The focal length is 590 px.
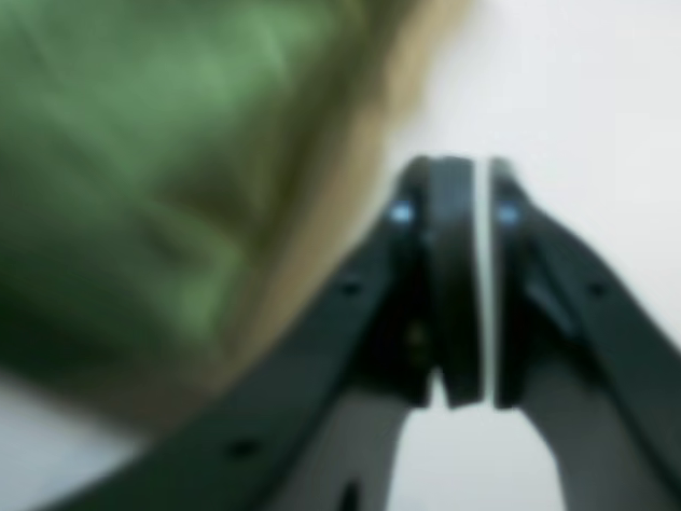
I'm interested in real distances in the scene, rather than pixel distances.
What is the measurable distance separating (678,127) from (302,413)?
218 mm

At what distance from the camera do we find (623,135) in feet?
0.709

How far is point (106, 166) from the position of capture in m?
0.169

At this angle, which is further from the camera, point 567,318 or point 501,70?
point 501,70

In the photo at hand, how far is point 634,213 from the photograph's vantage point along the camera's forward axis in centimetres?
21.1

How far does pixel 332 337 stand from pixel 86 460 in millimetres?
155

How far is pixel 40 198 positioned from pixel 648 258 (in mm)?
196

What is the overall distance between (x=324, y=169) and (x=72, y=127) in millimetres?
77

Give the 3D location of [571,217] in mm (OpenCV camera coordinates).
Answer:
(87, -15, 211)

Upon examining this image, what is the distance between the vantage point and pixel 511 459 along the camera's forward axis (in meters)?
0.198

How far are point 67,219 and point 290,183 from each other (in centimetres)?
6.6

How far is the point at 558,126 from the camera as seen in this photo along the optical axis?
21.7cm

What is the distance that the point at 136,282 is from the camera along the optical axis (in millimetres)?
176

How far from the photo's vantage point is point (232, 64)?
0.174 metres

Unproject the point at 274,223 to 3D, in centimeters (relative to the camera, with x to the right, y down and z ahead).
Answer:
(-2.1, -1.1, 21.1)

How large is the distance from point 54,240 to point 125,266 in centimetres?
1.8

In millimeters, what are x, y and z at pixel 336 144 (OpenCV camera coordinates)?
(0, -40, 217)

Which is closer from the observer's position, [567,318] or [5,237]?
[567,318]

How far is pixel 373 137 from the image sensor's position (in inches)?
8.54

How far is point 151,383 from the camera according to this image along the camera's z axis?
0.205m

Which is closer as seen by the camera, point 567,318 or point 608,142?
point 567,318
